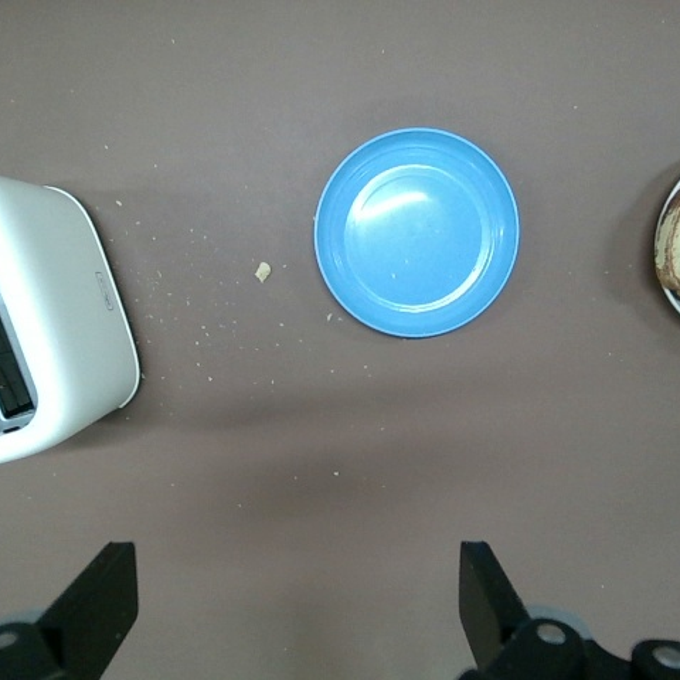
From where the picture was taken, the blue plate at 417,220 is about 539 mm away.
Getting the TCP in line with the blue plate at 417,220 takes 91 mm right and 152 mm up.
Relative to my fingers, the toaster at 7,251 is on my left.
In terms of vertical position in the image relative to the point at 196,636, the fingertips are further up.
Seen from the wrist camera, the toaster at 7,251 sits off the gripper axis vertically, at 110 mm up.
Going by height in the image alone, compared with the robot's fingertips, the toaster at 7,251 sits higher.
